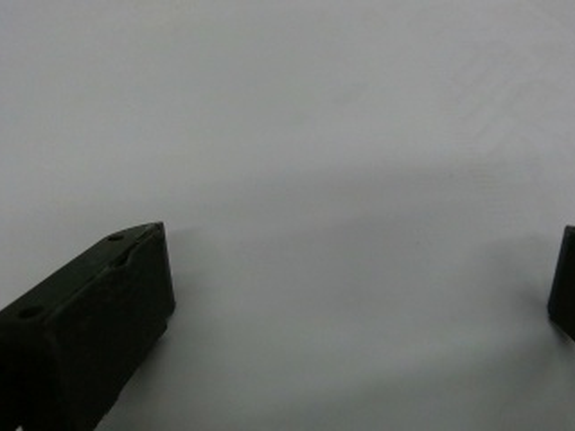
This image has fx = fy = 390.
> depth of the surface at column 471, row 331
Report lengths in inches.
3.9
> The surface at column 83, row 383 and the surface at column 471, row 331: distance? Report lengths in inches.
3.5
> How far apart, point to point, are the surface at column 133, row 36 and the surface at column 536, row 263? Report lengths in inches.
6.5
> distance the surface at column 87, row 390 and the surface at column 566, row 180
Report lengths in inches.
5.3
> Depth comparison between the surface at column 390, row 63 and the surface at column 83, row 383: which is farther?
surface at column 390, row 63
> I need to know: is the surface at column 536, row 263 nearer the camera than the surface at column 87, row 390 is?
no
